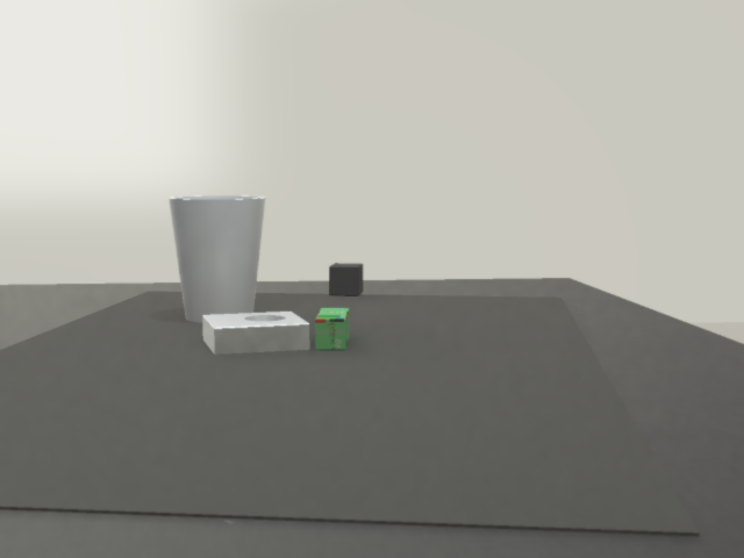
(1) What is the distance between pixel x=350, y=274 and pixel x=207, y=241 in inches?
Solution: 8.1
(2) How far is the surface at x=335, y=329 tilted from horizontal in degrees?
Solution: 90
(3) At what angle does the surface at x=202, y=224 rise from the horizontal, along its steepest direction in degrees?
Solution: 83
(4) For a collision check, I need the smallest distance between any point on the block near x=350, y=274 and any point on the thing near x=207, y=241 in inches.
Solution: 5.1
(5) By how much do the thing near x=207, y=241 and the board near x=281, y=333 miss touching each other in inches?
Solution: 2.8
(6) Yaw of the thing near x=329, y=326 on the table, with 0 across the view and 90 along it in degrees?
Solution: 89
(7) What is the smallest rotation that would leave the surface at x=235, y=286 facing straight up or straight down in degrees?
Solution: 83
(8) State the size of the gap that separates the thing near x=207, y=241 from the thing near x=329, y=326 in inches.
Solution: 3.8
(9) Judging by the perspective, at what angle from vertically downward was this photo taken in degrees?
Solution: 83
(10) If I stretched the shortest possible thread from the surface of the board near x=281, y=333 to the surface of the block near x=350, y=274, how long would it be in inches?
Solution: 8.7
